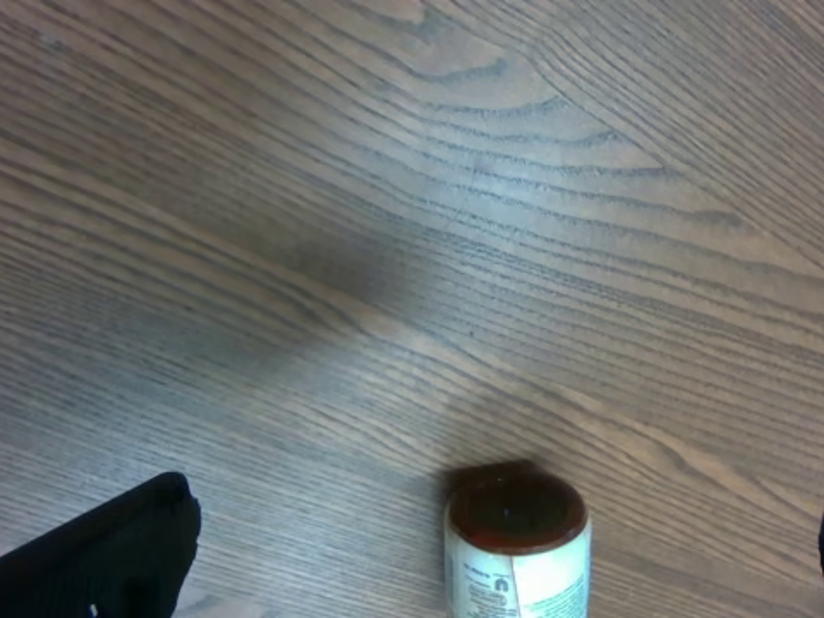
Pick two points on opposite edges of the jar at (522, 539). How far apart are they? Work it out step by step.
Actual size: about 6.5 cm
Opposite edges: (443, 539), (591, 539)
Apparent size = 591 - 443 = 148 px
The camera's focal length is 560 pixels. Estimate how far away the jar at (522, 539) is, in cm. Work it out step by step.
Distance from the camera = focal length * actual size / apparent size = 560 * 6.5 / 148 = 24.6 cm
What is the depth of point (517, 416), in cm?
28.4
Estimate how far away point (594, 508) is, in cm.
31.1
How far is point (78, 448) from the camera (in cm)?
23.5
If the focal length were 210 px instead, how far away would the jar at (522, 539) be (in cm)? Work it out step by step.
Distance from the camera = focal length * actual size / apparent size = 210 * 6.5 / 148 = 9.2 cm
